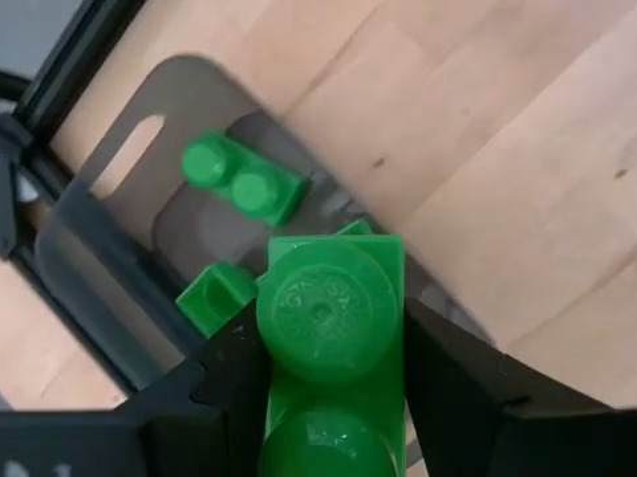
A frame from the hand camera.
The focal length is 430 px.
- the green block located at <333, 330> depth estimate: 7.7cm
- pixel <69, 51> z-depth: 25.4cm
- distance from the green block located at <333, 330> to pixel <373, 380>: 1.8cm
